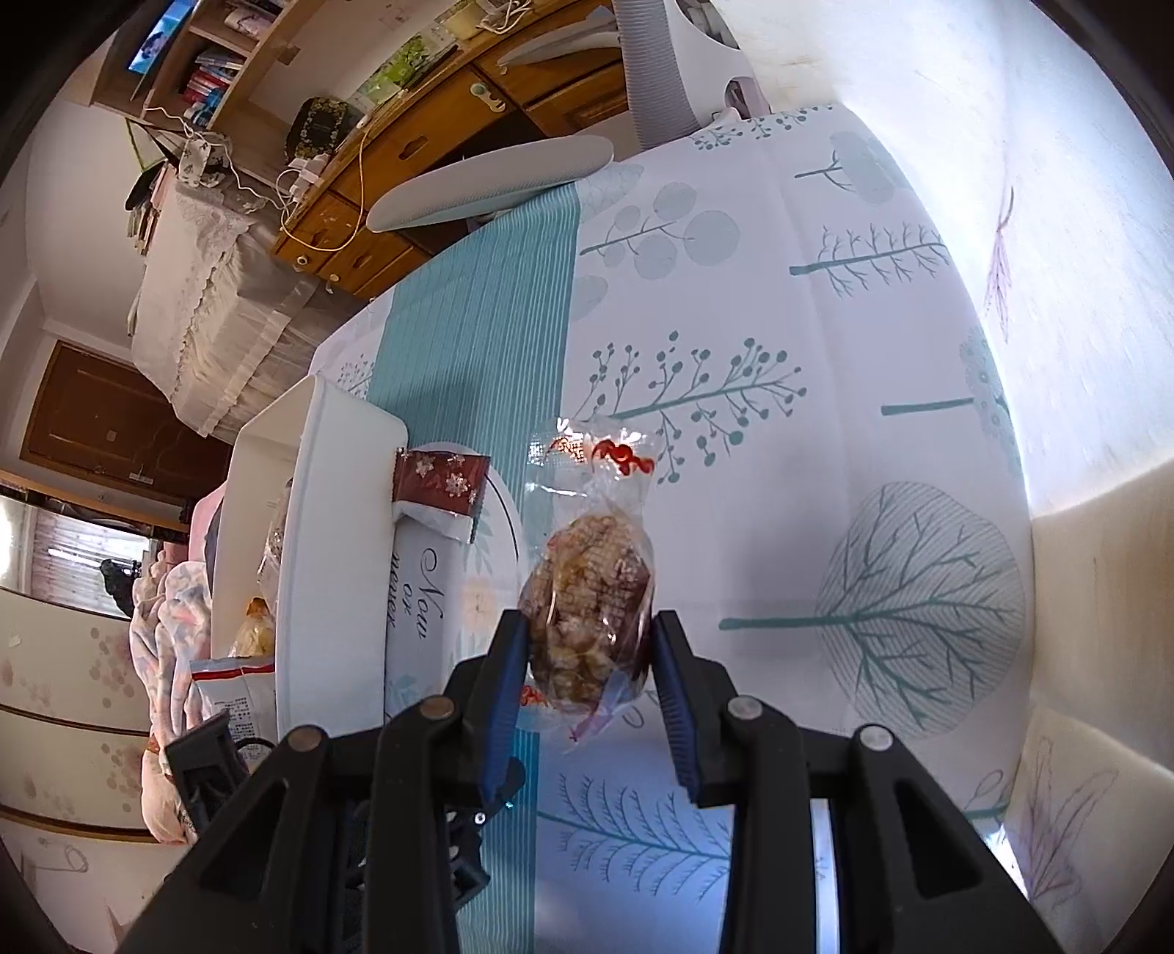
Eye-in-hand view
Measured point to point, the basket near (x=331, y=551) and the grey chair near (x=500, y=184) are 0.296 metres apart.
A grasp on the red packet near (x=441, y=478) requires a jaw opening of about 0.049 metres.
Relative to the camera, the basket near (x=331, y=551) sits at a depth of 0.246 metres.
